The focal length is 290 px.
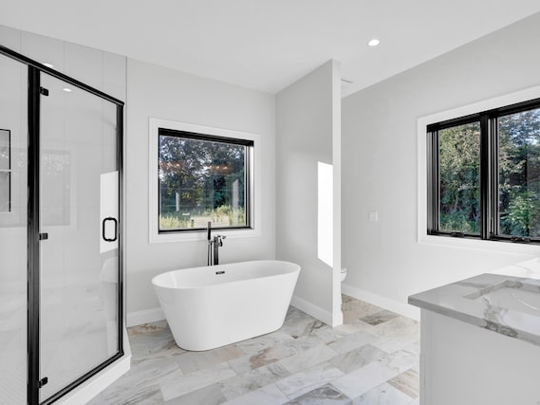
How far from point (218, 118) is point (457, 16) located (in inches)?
93.5

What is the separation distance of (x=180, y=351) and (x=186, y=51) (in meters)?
2.67

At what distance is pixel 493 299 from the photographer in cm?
106

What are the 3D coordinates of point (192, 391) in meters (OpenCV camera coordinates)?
(-0.50, 1.21, 1.87)

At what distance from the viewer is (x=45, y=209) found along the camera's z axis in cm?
174

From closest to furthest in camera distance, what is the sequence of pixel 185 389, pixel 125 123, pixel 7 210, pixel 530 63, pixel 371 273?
pixel 7 210 < pixel 185 389 < pixel 530 63 < pixel 125 123 < pixel 371 273

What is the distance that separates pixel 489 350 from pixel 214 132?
10.1 feet

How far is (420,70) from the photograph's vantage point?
9.70ft

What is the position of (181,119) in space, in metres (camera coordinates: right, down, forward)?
(-0.96, -0.91, 3.17)

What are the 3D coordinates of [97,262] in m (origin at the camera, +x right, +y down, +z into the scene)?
(-1.27, 0.44, 2.13)

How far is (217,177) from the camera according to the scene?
3536 millimetres

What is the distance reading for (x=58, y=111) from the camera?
184cm

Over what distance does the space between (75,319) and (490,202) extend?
11.1ft

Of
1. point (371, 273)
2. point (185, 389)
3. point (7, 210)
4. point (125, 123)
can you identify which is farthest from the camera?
point (371, 273)

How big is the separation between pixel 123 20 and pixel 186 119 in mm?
1088

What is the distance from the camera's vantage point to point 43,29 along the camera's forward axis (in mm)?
2361

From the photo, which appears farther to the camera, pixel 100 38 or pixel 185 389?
pixel 100 38

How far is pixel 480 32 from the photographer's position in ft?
7.98

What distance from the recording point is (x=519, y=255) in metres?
2.30

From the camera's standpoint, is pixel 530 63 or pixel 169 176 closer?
pixel 530 63

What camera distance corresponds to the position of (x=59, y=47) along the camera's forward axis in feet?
8.28

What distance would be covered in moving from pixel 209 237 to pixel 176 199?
1.86 feet

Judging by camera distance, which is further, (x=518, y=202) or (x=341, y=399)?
(x=518, y=202)
